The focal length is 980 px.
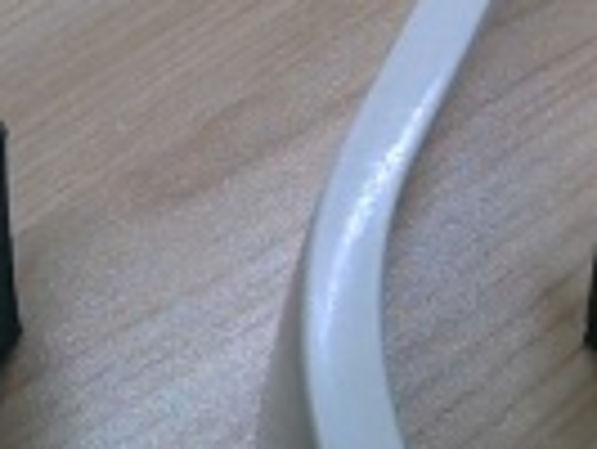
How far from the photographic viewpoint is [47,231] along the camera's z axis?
111mm

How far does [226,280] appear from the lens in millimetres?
110

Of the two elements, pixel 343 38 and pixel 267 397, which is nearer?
pixel 267 397

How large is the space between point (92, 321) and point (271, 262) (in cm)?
2.1

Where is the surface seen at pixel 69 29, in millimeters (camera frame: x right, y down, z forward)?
(-30, -25, 122)

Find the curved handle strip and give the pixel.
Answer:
(347, 276)

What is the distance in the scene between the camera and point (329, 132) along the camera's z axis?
119 millimetres

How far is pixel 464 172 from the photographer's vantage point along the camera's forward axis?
11.8 centimetres

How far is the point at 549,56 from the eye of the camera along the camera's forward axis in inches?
4.95

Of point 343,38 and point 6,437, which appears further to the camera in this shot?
point 343,38

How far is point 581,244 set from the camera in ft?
0.377

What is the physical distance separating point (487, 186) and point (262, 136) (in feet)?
0.089

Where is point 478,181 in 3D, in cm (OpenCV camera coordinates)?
(2.1, -0.5, 11.7)

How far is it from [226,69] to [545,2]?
0.043 m

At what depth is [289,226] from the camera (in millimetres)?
113

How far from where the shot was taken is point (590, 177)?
11.9 centimetres

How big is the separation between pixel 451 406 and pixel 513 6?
0.054 m
